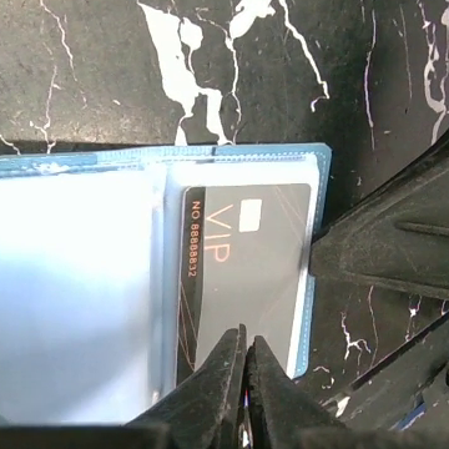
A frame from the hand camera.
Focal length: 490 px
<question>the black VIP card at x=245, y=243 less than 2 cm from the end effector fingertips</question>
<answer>no</answer>
